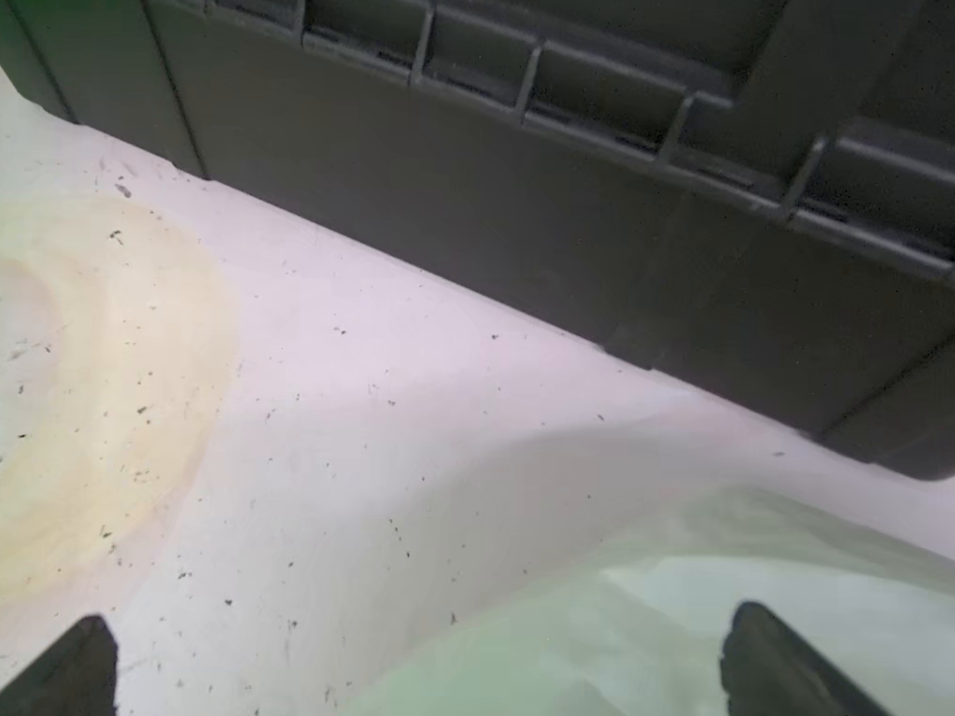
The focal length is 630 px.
The gripper's remaining advance to be level with the black toolbox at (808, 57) is 6 cm.
The TCP, moving up or down in the tool frame to center on the black toolbox, needs to go 7 cm up.
To line the gripper up with the black toolbox, it needs to move 7 cm right.
